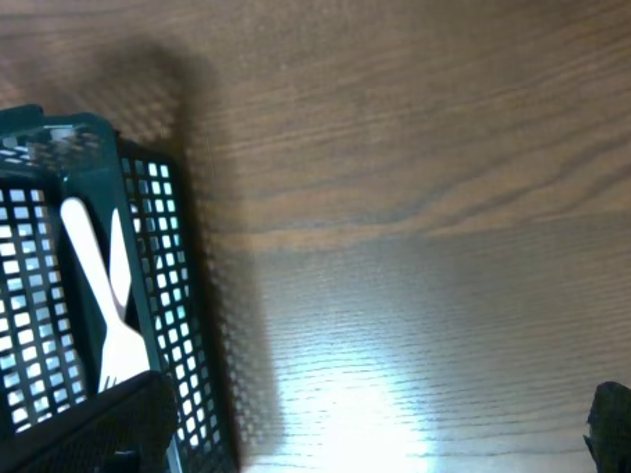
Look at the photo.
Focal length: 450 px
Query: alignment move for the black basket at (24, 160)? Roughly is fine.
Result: left by 24cm, up by 0cm
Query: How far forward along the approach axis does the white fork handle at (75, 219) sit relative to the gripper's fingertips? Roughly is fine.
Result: 24cm
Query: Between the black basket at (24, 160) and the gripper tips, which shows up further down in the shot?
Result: the gripper tips
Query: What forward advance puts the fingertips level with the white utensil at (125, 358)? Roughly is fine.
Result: 20cm
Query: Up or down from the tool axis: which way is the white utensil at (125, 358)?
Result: down
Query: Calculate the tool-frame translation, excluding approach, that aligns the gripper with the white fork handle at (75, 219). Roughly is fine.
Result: left by 23cm, down by 5cm
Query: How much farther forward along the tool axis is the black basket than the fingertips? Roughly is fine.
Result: 22cm
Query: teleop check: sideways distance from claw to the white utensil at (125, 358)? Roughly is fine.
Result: left by 19cm
